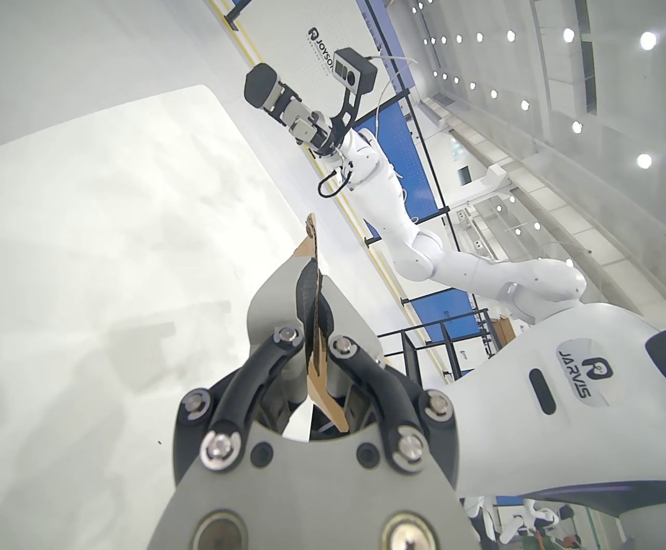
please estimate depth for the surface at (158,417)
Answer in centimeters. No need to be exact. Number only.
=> 27
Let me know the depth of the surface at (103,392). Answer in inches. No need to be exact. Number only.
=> 9
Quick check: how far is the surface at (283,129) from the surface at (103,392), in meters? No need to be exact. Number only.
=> 2.77
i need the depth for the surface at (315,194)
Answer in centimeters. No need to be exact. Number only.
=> 263
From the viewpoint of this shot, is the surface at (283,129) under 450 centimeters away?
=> yes
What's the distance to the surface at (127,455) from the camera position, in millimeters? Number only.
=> 228
